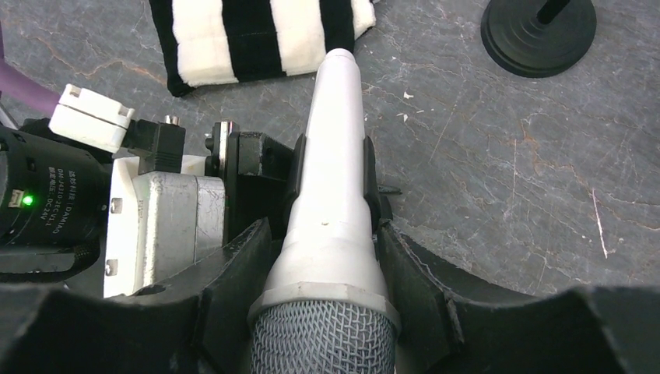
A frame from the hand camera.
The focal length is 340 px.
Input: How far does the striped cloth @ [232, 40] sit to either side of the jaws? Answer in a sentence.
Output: The horizontal offset in the image from the tool tip to the striped cloth @ [232, 40] is 10.2 centimetres to the left.
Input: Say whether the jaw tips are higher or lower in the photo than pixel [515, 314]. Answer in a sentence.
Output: The jaw tips are higher in the photo.
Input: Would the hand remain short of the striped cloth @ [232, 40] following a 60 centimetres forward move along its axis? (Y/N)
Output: N
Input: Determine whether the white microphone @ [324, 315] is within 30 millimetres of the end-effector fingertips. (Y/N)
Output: N
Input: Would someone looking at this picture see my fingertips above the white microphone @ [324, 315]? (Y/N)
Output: Y.
